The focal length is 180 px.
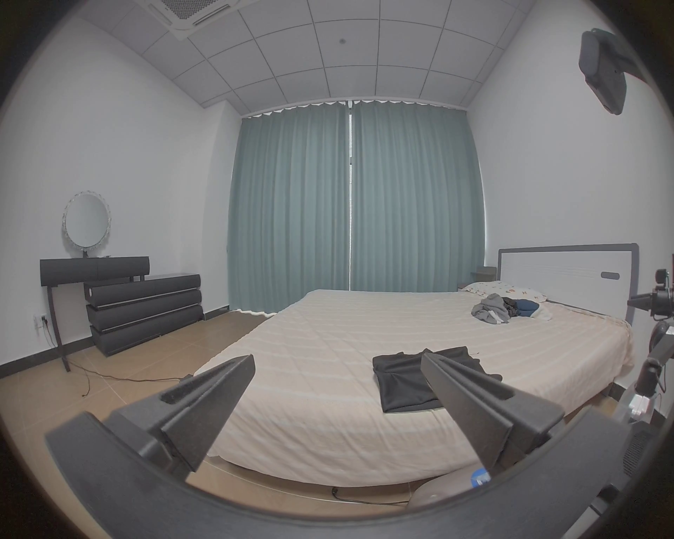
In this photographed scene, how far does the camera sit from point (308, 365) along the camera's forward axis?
1.593ft

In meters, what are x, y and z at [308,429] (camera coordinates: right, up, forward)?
(-0.059, -0.347, 0.315)

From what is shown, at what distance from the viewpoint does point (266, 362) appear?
48.5 centimetres

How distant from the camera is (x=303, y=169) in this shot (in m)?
2.070

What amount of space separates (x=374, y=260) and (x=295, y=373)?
1.726 metres

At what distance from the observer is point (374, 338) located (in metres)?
0.676

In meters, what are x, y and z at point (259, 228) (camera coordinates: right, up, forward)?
(-0.972, 0.525, 2.190)

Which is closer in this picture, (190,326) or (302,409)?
(302,409)

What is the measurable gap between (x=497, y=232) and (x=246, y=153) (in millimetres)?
3379

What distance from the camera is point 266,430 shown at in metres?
0.320

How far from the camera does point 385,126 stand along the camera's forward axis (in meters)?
1.911

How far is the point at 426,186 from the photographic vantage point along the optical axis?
1900 mm

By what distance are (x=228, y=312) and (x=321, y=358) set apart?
7.348ft

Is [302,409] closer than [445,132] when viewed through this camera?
Yes

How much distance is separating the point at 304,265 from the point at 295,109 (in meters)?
2.236

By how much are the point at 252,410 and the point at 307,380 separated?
0.153 m

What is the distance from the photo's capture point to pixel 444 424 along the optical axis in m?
0.281

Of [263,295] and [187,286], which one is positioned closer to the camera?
[187,286]

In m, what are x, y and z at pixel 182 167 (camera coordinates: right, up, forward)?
(-1.948, 1.302, 1.694)

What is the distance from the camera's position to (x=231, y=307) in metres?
2.305

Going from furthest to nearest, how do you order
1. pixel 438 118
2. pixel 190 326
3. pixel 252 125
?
pixel 252 125 > pixel 438 118 > pixel 190 326

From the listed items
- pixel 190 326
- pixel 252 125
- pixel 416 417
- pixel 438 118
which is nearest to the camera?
pixel 416 417

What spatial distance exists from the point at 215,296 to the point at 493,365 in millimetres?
2587
